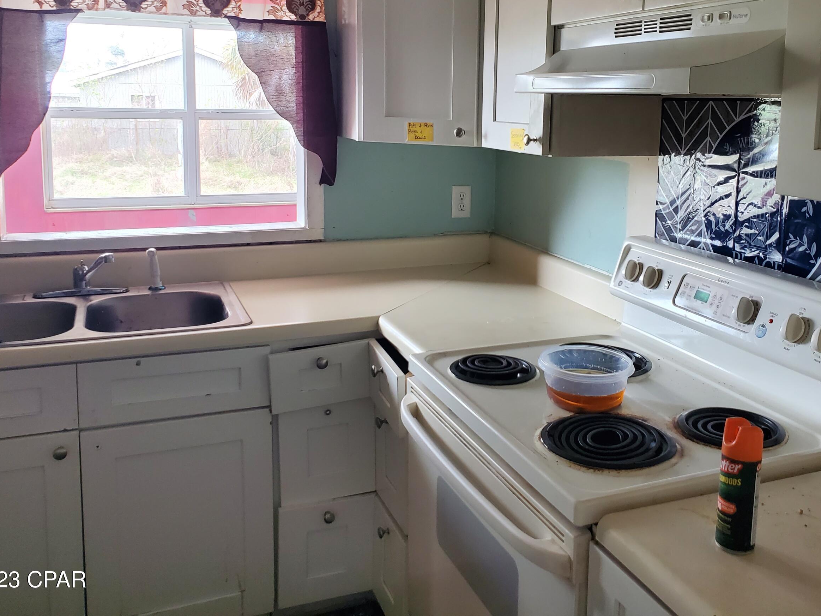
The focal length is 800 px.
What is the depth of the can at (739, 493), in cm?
110.2
